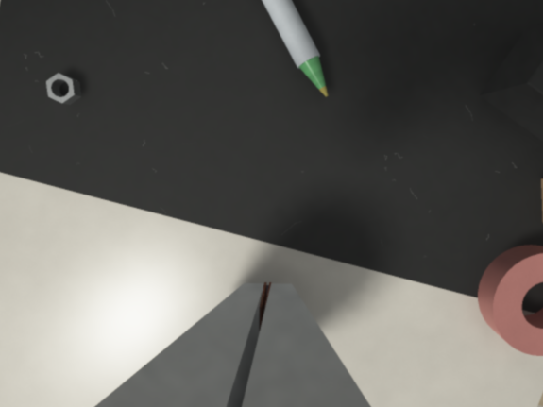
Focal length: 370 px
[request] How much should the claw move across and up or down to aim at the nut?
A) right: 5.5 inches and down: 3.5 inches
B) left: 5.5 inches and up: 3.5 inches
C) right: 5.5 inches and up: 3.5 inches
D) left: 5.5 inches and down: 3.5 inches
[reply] B
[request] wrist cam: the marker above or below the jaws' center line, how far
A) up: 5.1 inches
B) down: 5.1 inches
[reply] A
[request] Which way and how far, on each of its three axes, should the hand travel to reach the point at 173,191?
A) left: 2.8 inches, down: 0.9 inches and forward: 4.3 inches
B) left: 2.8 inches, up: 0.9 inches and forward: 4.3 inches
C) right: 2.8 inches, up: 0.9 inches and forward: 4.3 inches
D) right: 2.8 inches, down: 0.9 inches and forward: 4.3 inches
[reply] B
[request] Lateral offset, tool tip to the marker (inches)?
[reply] Right: 0.2 inches.
